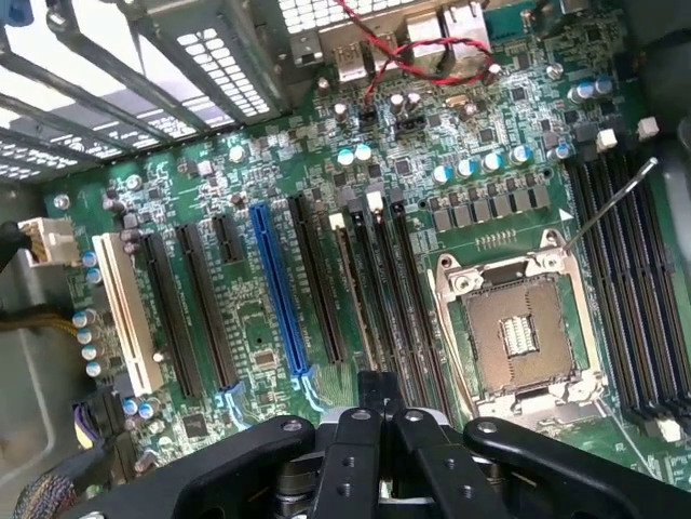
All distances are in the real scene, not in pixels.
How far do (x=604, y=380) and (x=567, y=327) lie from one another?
0.033 metres

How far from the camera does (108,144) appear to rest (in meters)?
0.205

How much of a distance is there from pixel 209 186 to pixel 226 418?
127 mm

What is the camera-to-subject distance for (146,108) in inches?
6.99

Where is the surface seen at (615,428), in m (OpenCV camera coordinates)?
(0.145, 0.088, 0.225)

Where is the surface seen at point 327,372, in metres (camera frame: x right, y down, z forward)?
(-0.009, 0.058, 0.230)

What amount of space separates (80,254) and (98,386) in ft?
0.243

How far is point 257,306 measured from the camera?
230 mm

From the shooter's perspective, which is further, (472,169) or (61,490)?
(472,169)

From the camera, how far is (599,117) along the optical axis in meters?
0.218

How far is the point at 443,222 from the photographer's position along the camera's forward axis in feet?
0.715

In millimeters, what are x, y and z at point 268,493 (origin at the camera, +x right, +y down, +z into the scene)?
(-18, 54, 99)

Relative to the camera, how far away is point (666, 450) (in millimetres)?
225

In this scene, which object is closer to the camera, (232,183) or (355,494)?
(355,494)

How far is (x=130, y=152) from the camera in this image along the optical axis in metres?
0.224

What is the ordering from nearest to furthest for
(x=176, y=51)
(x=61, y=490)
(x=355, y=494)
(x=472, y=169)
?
(x=355, y=494) → (x=176, y=51) → (x=61, y=490) → (x=472, y=169)

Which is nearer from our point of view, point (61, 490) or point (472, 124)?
point (61, 490)

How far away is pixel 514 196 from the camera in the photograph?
21.5cm

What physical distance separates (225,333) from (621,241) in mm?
215

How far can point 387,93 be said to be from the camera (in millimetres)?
221

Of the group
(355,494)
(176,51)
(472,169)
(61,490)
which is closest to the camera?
(355,494)

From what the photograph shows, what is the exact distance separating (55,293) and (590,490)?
0.833ft

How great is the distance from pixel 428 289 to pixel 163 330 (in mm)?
142
